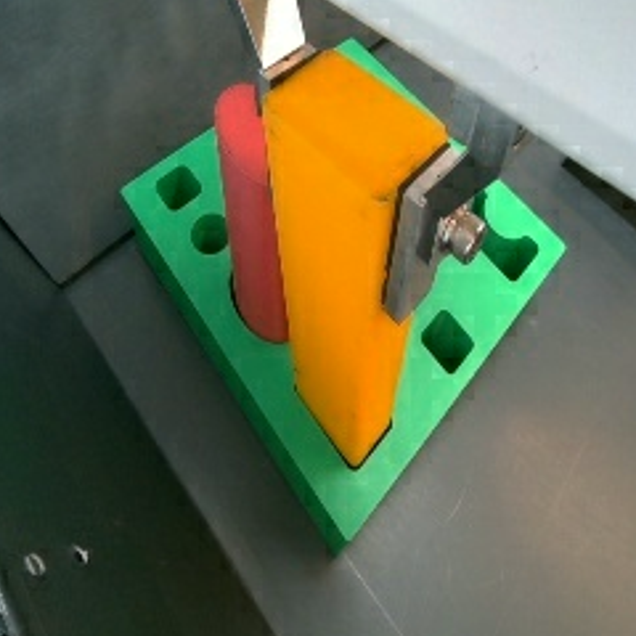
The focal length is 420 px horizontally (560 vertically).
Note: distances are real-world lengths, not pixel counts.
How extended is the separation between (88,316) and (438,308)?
0.813 feet

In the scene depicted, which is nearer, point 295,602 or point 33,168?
point 295,602

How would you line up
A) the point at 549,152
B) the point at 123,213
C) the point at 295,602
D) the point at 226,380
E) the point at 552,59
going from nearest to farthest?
the point at 552,59
the point at 295,602
the point at 226,380
the point at 123,213
the point at 549,152

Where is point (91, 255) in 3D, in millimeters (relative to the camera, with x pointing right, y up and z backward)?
(-173, 36, -316)

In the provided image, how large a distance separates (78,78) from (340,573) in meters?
0.312

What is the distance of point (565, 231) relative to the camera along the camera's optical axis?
0.376 metres

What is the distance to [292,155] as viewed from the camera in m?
0.126

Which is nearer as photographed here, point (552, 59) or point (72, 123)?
point (552, 59)

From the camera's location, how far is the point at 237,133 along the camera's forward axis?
168mm

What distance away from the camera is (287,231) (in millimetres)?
152

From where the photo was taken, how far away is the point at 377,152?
114 mm

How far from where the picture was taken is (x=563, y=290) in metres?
0.351

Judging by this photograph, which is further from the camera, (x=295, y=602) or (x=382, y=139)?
(x=295, y=602)

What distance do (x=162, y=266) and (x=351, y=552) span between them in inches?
7.34

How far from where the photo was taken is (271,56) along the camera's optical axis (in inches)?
4.97

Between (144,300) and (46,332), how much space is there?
0.257ft

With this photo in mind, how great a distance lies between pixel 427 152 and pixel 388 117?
0.050ft

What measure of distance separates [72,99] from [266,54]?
0.241 meters

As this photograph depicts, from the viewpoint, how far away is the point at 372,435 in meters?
0.213

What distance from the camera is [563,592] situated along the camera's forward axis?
0.258 meters

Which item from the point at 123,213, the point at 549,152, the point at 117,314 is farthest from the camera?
the point at 549,152

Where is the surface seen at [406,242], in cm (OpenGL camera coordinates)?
(2.4, 1.5, -11.2)

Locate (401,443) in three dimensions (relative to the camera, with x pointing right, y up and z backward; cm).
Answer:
(4.7, -5.4, -23.5)
